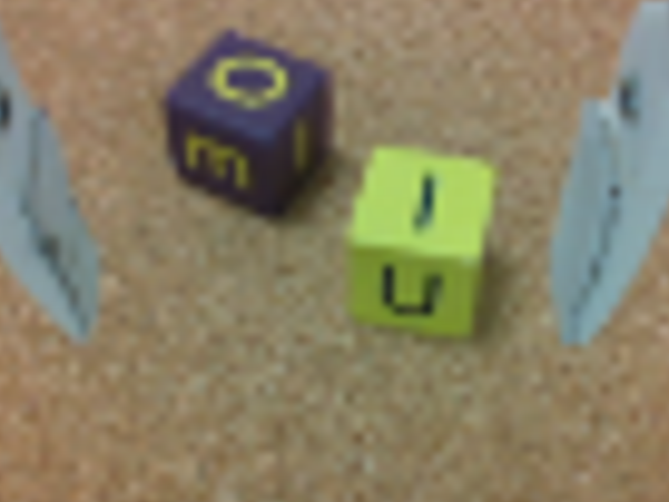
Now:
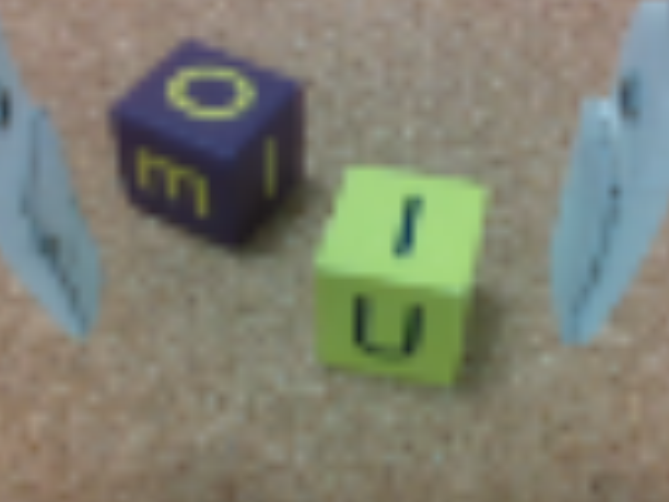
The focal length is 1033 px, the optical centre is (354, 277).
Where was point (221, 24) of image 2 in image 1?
[252, 5]
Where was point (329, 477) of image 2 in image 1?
[360, 417]
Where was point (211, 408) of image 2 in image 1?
[257, 360]
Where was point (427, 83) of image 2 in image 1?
[444, 62]
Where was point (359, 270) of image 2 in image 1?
[384, 240]
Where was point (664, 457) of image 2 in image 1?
[651, 400]
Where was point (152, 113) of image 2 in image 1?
[197, 99]
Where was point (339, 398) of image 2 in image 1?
[368, 350]
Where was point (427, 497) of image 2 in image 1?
[445, 435]
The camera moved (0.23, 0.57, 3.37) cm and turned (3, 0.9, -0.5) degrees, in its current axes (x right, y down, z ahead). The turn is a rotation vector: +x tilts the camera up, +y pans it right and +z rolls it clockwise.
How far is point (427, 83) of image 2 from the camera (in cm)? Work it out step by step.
In image 1: (444, 62)
Lens distortion: small
With the camera's turn undone = (444, 62) rotated by (-3, -0.9, 0.5) degrees = (429, 119)
Shift in y = 119 − 83 = 36 px
Pixels from centre = 119 − 277 = -158 px
Depth = (focal length × move down − pixels from centre × move ahead) ÷ shift = (1033 × 0.57 − (-158) × 3.37) ÷ 36 = (588.81 − (-532.46)) ÷ 36 = 1121.27 ÷ 36 = 31.1 cm
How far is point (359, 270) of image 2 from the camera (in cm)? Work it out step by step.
In image 1: (384, 240)
Lens distortion: small
With the camera's turn undone = (384, 240) rotated by (-3, -0.9, 0.5) degrees = (368, 294)
Shift in y = 294 − 270 = 24 px
Pixels from centre = 294 − 277 = 17 px
Depth = (focal length × move down − pixels from centre × move ahead) ÷ shift = (1033 × 0.57 − 17 × 3.37) ÷ 24 = (588.81 − 57.29) ÷ 24 = 531.52 ÷ 24 = 22.1 cm
